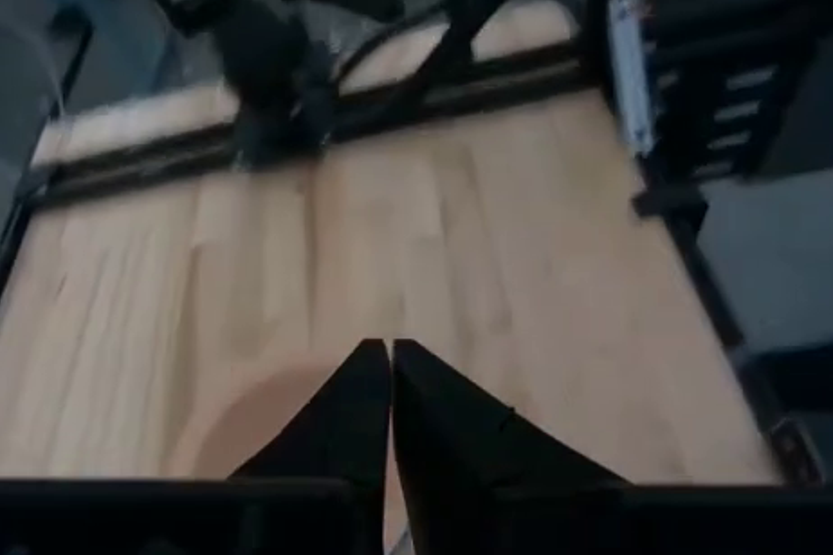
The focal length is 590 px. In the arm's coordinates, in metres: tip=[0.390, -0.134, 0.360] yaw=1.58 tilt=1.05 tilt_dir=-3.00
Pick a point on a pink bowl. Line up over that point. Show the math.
Pink bowl: pixel (235, 427)
Where the gripper would land: below the image
Error right in the image ≈ -0.167 m
Error up in the image ≈ 0.140 m
Image right, in the arm's axes = (cos(yaw), sin(yaw)) = (cos(1.58), sin(1.58)) = (-0.009, 1.000)
Image up, in the arm's axes = (-sin(yaw), cos(yaw)) = (-1.000, -0.009)
Move = error right × image right + error up × image up = -0.167 × (-0.009, 1.000) + 0.140 × (-1.000, -0.009) = (-0.138, -0.168) m
Target = tip + move = (0.390, -0.134) + (-0.138, -0.168) = (0.252, -0.302) m
Distance to move = √((-0.138)² + (-0.168)²) = 0.217 m
Lined up before the move (within 0.02 m)? 0.217 ≥ 0.02, so no
